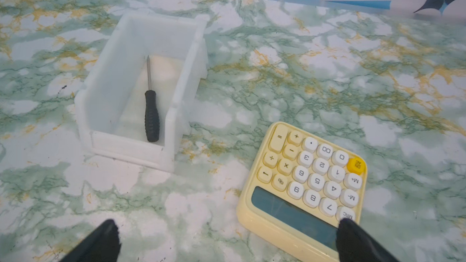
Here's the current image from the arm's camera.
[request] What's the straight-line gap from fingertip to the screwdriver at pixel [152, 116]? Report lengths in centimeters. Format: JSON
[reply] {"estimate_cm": 23.6}
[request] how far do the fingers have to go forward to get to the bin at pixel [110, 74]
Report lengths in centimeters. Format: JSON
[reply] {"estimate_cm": 21.7}
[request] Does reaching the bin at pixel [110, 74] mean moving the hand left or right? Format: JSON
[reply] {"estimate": "left"}
